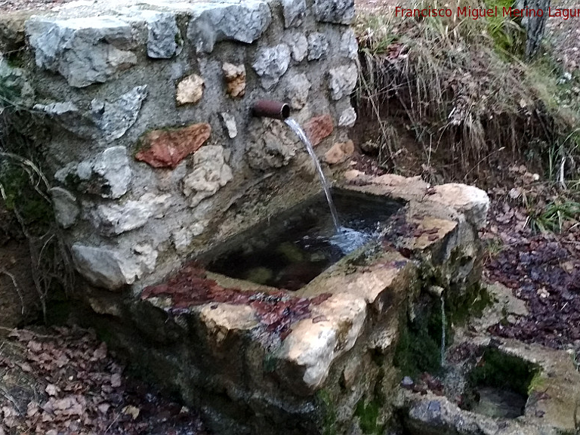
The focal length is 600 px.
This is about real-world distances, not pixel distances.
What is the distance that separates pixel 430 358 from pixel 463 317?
43 centimetres

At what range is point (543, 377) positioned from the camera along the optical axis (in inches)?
94.0

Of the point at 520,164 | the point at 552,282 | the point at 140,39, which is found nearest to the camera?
the point at 140,39

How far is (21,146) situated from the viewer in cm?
230

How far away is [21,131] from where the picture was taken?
88.6 inches

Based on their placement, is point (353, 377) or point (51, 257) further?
point (51, 257)

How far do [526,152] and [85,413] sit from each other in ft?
10.7

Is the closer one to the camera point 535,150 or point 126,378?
point 126,378

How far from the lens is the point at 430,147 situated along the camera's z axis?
3.99m

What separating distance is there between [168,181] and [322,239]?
71 cm

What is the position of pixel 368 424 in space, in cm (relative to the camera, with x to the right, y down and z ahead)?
(28, 74, 214)

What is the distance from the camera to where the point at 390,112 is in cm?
407

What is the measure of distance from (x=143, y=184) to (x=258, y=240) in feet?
1.93

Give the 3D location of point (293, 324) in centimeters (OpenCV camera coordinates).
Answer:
(1, 34, 193)

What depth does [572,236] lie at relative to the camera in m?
3.67

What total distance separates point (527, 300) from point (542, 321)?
190 millimetres

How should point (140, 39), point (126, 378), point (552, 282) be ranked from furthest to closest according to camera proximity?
point (552, 282) → point (126, 378) → point (140, 39)

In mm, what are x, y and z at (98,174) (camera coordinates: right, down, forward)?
(-638, -145, 2049)

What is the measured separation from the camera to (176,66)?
218 cm

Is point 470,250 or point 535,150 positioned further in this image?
point 535,150

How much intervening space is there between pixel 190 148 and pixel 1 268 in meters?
0.87

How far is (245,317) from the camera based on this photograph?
1994mm

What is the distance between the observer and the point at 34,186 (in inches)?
89.4
